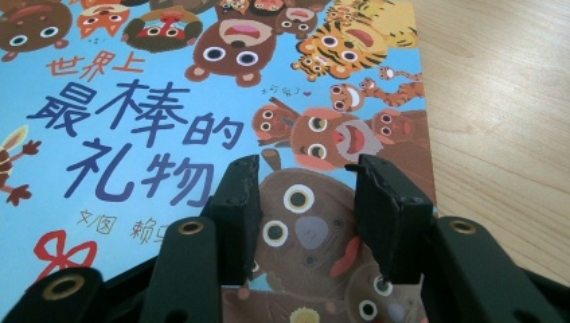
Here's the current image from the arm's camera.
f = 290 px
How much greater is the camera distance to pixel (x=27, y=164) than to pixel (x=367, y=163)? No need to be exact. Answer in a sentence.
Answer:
The depth gap between pixel (x=367, y=163) and the farther pixel (x=27, y=164) is 3 cm.
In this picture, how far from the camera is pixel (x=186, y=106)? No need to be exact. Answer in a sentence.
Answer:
Pixel (x=186, y=106) appears at a camera distance of 14 cm.
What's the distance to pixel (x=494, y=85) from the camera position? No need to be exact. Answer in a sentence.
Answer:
The estimated depth of pixel (x=494, y=85) from the camera is 17 cm.
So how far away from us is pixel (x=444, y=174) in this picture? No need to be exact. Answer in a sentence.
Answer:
Pixel (x=444, y=174) is at a depth of 14 cm.
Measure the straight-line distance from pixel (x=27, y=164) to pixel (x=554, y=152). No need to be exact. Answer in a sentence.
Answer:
Measured in 3D, the distance from pixel (x=27, y=164) to pixel (x=554, y=152) is 25 cm.
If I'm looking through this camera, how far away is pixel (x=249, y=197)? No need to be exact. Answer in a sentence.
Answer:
Along the camera's viewing axis, pixel (x=249, y=197) is 8 cm out.
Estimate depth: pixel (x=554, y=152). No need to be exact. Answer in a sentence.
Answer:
The camera sees pixel (x=554, y=152) at a depth of 15 cm.
